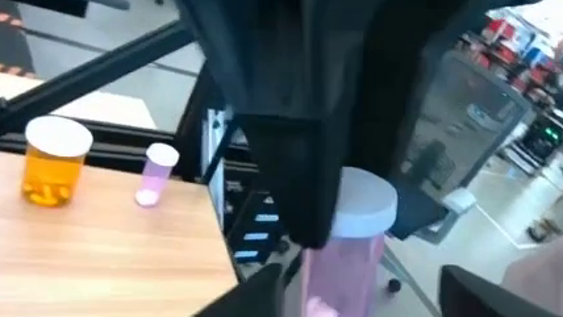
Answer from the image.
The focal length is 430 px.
Q: If this picture were projected onto a translucent screen, which side would the white cap @ (366, 208) be on for someone watching from behind it: right or left?
A: left
Q: Which way should the white cap @ (366, 208) slide to get closer to the centre of the photo, right or left?
A: left
